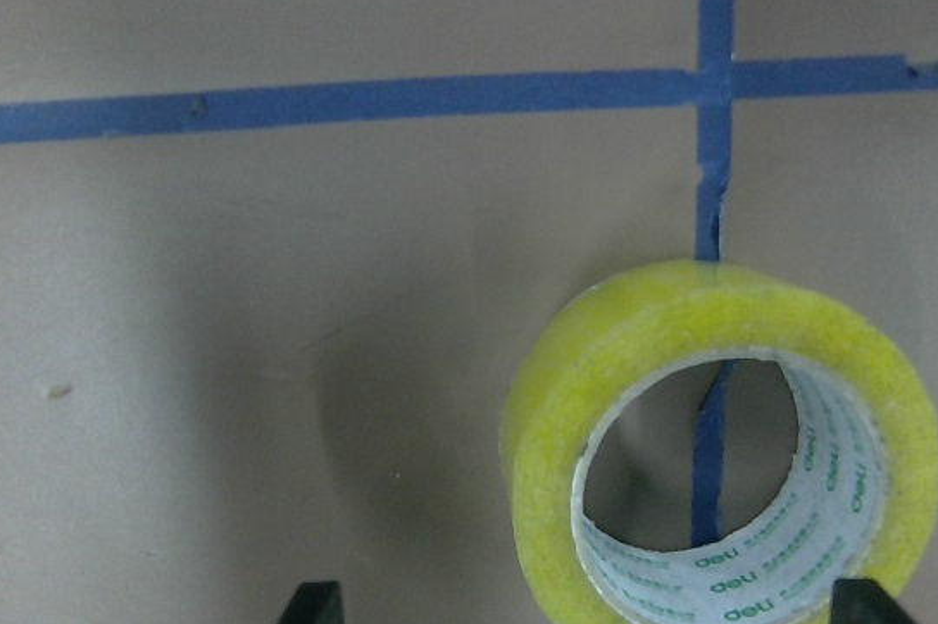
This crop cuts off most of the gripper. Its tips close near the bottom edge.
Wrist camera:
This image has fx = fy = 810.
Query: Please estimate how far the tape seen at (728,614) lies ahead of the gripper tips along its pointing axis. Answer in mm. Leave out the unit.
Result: 64
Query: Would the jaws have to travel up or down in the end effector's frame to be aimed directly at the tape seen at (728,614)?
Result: down
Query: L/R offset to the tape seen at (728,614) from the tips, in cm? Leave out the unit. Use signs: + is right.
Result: +4.4
